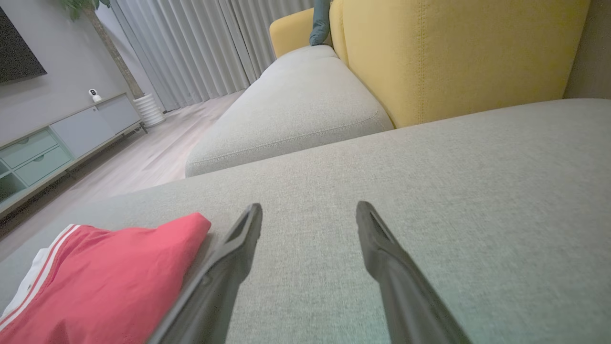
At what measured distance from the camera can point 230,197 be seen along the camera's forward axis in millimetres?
305

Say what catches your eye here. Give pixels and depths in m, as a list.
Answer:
- yellow backrest (454, 52): 0.393 m

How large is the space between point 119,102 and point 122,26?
141.9cm

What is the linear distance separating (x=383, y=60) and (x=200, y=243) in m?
0.596

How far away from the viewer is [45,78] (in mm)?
2077

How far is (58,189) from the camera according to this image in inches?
76.78

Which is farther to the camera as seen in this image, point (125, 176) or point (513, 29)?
point (125, 176)

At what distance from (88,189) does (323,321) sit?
7.508ft

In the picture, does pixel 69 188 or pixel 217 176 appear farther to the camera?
pixel 69 188

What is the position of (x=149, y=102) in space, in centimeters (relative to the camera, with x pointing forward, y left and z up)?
(300.0, 202.9, 114.2)

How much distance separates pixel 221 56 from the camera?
10.751ft

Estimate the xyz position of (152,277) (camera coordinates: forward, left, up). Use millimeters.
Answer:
(179, 118, -66)

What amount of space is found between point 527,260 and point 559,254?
0.021 metres

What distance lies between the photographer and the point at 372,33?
0.628 metres

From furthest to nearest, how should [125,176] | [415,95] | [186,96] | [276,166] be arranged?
[186,96] > [125,176] > [415,95] > [276,166]

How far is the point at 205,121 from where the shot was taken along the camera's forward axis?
2.473m

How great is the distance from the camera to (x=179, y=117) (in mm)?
3121

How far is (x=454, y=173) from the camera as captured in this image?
23.1cm
